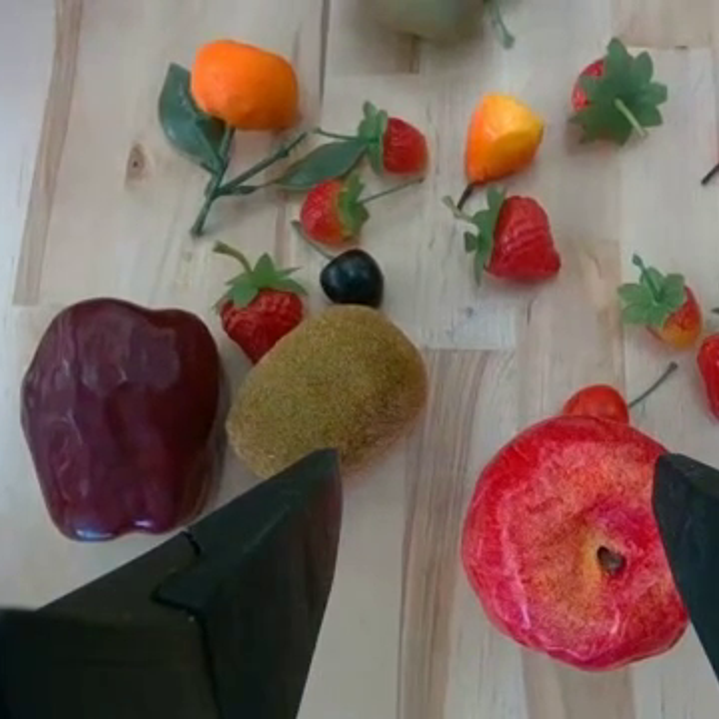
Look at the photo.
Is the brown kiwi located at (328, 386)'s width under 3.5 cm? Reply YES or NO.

NO.

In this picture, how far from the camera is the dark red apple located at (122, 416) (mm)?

I'd say 208 mm.

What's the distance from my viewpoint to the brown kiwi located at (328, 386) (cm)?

Maybe 21.2 cm.

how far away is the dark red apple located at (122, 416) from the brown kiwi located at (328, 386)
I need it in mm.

I'd say 67 mm.

